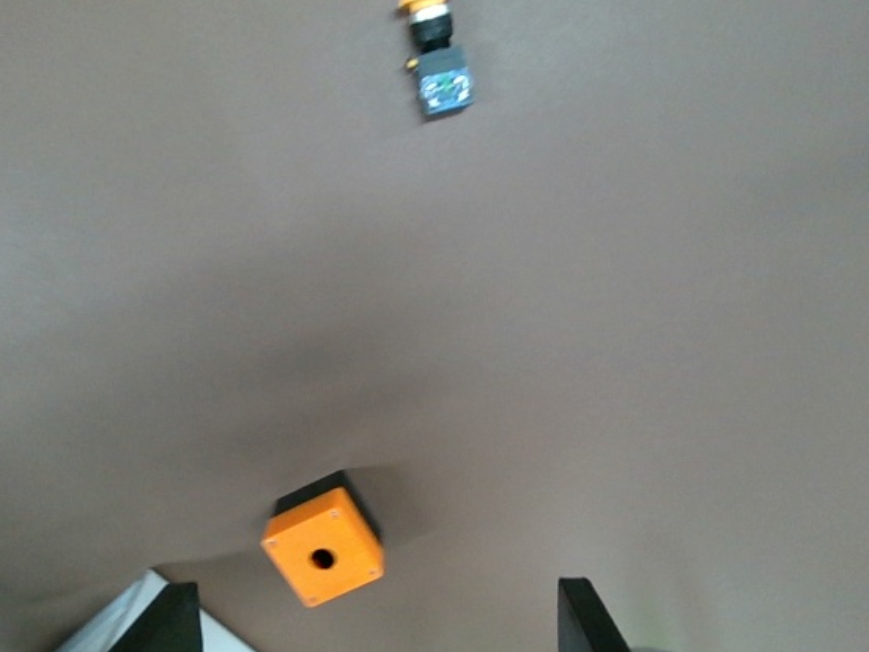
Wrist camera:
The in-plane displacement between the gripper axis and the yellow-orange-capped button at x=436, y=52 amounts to 2.5 cm to the right and 24.3 cm up.
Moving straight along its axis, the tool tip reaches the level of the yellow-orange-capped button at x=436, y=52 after 27.4 cm.
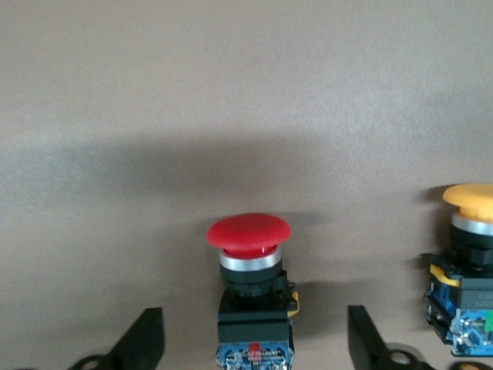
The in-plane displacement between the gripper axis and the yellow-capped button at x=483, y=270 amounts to 10.3 cm to the right and 2.7 cm up.
